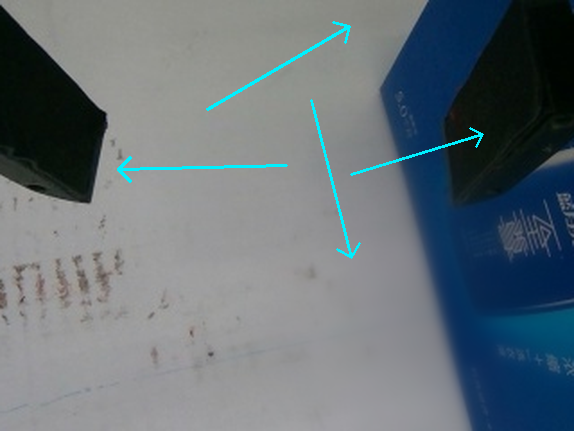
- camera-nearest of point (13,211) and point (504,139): point (504,139)
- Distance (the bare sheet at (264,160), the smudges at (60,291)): 0.15 m
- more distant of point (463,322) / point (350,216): point (350,216)
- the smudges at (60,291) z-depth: 0.24 m
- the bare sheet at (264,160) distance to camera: 0.26 m
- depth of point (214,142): 0.26 m
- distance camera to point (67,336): 0.23 m
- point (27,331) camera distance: 0.23 m
